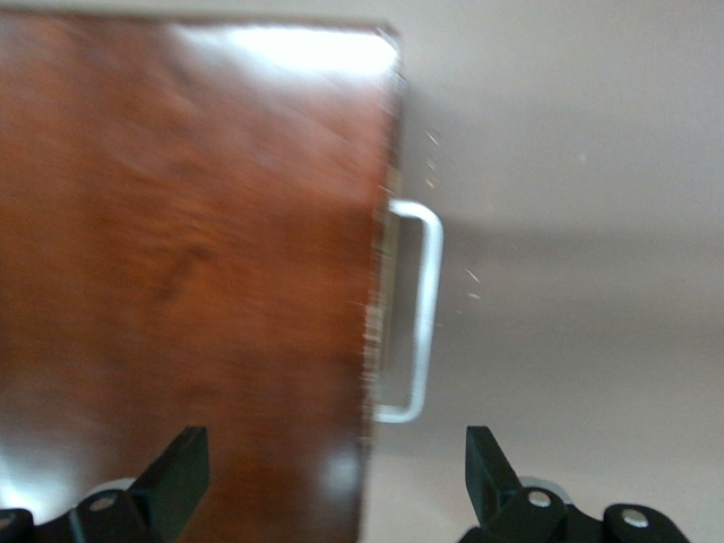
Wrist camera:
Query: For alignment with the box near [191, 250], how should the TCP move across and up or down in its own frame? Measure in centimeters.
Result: 8.5 cm left / 7.0 cm up
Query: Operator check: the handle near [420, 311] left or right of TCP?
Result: right
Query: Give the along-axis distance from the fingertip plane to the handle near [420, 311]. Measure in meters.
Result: 0.303 m
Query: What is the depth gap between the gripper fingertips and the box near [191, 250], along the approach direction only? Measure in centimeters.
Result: 8.3 cm
